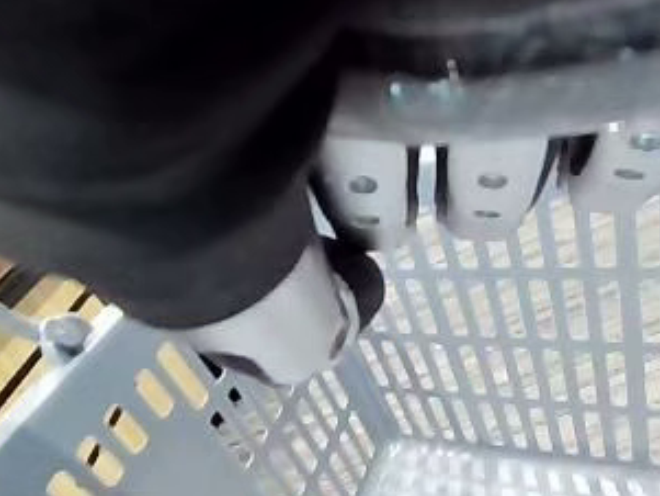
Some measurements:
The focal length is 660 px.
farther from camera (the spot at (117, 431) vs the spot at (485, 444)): the spot at (485, 444)
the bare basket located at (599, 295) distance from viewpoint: 0.275 m
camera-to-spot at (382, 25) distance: 0.063 m
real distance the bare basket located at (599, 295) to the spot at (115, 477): 0.204 m
